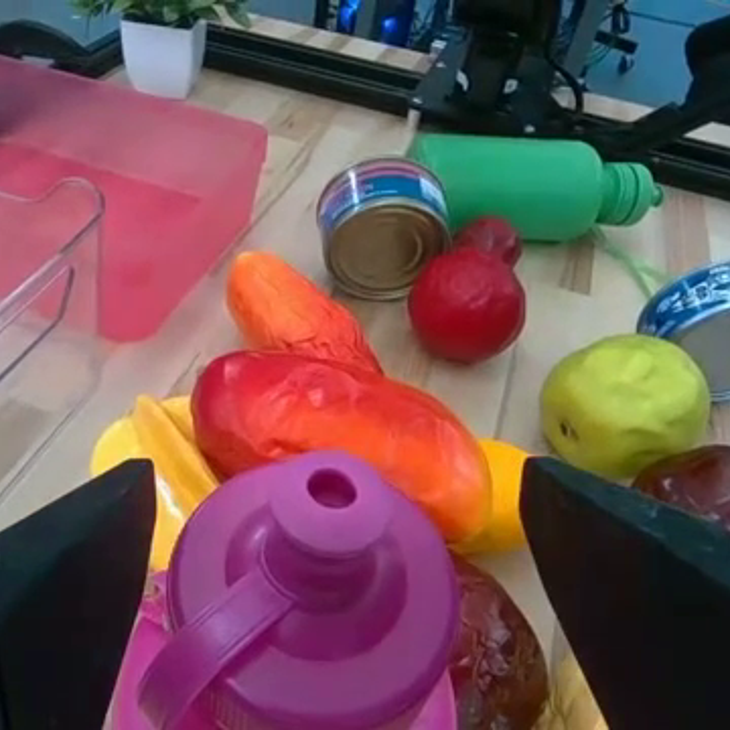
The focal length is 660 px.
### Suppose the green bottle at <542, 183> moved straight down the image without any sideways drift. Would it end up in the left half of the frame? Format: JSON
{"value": "no"}

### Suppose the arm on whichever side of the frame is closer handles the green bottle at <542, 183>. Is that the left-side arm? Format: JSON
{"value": "no"}

